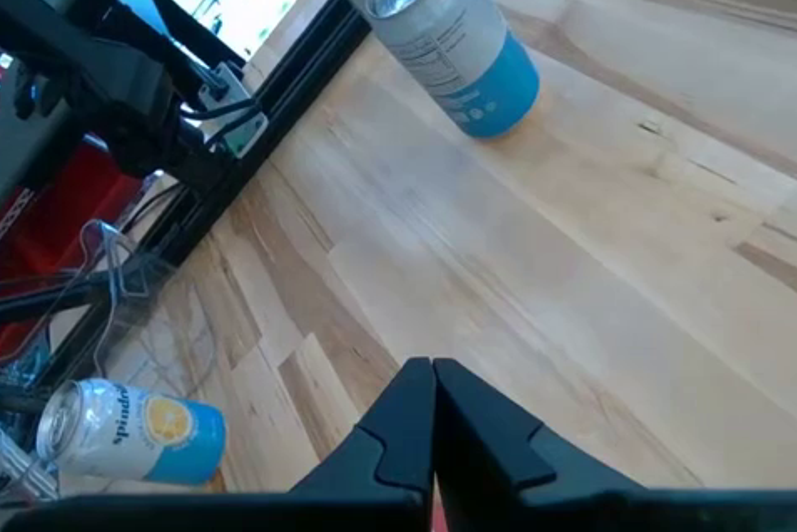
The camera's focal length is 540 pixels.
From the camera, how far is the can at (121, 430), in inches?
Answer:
Roughly 14.5 in from the viewpoint.
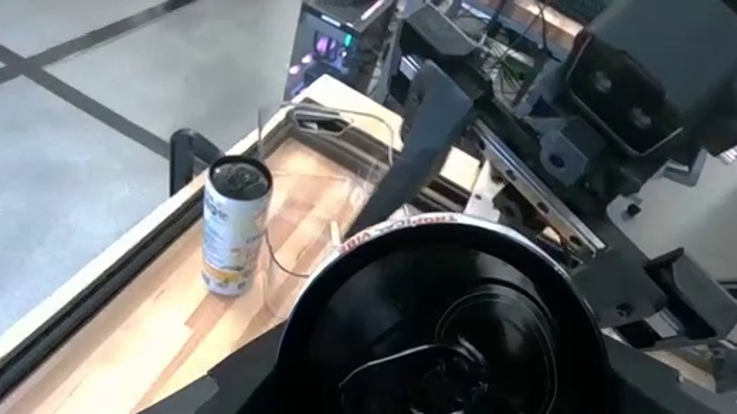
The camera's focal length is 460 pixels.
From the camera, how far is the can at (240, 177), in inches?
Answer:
Roughly 15.6 in from the viewpoint.
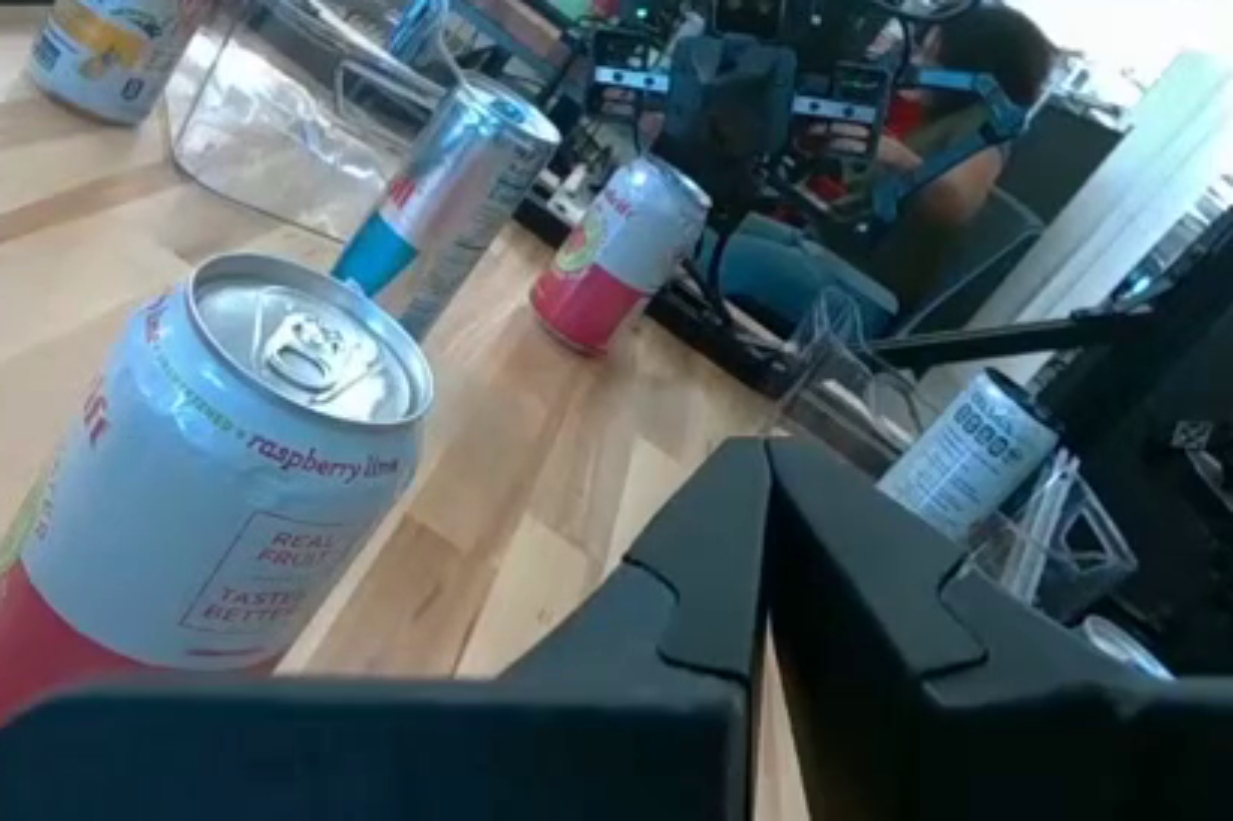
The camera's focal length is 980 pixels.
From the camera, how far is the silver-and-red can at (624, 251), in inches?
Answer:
Roughly 23.2 in from the viewpoint.
